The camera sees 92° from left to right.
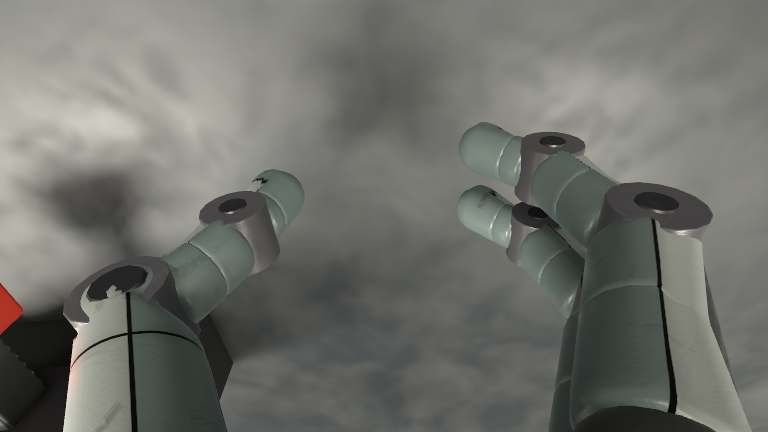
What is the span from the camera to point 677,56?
139 mm

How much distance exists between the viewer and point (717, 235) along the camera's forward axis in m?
0.19

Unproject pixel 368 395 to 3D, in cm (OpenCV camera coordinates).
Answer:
(-1.1, 12.5, 25.8)

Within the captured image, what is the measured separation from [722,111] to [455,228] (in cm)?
11.8

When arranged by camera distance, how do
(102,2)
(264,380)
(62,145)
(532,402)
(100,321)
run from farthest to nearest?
(532,402), (264,380), (62,145), (102,2), (100,321)

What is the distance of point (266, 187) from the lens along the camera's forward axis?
11.4 centimetres

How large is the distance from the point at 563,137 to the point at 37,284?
0.842ft

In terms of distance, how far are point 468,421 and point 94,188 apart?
280 millimetres

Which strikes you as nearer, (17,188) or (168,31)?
(168,31)

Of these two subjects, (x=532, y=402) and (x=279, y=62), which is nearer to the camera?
(x=279, y=62)

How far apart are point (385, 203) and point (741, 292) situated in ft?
0.69

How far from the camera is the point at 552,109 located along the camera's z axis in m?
0.15

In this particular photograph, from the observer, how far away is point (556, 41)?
135 mm

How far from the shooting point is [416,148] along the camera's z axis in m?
0.16

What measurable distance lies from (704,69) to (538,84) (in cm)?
6.3

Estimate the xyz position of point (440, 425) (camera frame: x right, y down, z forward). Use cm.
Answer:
(4.3, 16.0, 28.2)

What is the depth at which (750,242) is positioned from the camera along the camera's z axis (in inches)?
7.45

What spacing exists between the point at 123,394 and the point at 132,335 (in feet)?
0.04

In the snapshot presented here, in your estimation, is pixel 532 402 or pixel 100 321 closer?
pixel 100 321

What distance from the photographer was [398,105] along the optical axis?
147 millimetres

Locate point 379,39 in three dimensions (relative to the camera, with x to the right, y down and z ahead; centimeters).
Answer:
(-0.2, -6.4, 13.4)

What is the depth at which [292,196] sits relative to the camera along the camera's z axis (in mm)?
119

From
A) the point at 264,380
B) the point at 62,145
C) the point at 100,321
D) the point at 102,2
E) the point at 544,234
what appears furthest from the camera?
the point at 264,380
